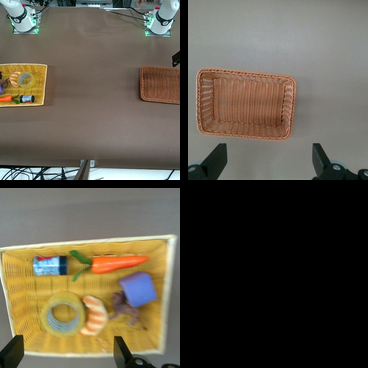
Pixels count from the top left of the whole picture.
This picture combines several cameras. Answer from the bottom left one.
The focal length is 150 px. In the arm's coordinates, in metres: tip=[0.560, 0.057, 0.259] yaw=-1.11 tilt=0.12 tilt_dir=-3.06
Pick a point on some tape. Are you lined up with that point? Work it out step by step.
Tape: pixel (63, 319)
Where the gripper would land: (79, 284)
Gap right in the picture ≈ -0.048 m
Gap up in the picture ≈ -0.107 m
Picture right, in the arm's axes = (cos(yaw), sin(yaw)) = (cos(-1.11), sin(-1.11)) = (0.445, -0.896)
Picture up, in the arm's axes = (-sin(yaw), cos(yaw)) = (0.896, 0.445)
Move = gap right × picture right + gap up × picture up = -0.048 × (0.445, -0.896) + (-0.107) × (0.896, 0.445) = (-0.117, -0.005) m
New position = tip + move = (0.560, 0.057) + (-0.117, -0.005) = (0.443, 0.052) m
Length of the move = √((-0.117)² + (-0.005)²) = 0.117 m
Lined up (within 0.02 m)? 0.117 ≥ 0.02, so no
